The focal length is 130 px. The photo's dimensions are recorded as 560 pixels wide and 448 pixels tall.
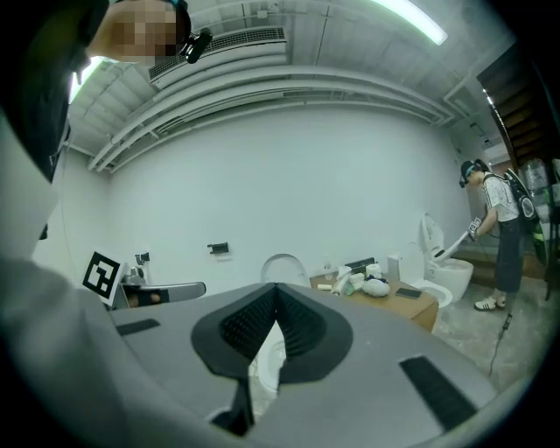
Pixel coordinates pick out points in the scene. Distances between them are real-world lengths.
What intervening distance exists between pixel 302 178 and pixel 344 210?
50.8 centimetres

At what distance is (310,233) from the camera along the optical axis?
46.53 inches

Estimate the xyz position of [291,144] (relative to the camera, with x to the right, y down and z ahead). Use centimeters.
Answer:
(12.8, -77.5, 123.6)

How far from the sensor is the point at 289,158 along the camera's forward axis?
4.024ft

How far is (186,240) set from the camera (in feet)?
3.925

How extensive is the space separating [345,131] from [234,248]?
5.651 feet

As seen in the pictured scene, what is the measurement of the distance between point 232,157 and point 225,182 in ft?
0.919

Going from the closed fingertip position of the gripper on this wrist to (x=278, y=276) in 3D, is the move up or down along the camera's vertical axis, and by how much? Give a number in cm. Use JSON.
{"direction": "down", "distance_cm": 35.7}

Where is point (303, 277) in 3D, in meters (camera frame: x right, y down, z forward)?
(0.174, 0.414, 0.906)

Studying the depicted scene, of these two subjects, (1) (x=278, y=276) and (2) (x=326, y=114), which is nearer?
(1) (x=278, y=276)

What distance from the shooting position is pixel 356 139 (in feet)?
4.059

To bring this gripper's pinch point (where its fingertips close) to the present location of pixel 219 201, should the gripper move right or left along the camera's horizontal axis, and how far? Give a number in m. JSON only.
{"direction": "left", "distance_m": 0.576}

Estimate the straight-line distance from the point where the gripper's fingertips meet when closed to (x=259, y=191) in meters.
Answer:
1.167

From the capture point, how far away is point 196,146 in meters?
1.250

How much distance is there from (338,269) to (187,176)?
5.870 ft

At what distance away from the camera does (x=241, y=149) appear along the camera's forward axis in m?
1.240

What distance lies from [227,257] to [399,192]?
1.991 m

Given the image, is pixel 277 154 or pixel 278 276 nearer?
pixel 278 276

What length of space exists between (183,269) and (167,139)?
64.80 inches

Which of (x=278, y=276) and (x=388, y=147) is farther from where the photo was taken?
(x=388, y=147)

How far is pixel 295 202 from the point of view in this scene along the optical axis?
3.937ft

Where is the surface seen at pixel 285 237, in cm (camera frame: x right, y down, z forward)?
(5.8, 15.2, 118.5)

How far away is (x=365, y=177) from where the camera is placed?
1207 mm

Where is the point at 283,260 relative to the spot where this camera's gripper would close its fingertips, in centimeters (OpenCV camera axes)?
(3.5, 24.0, 84.9)

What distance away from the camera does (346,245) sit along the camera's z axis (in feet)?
3.829
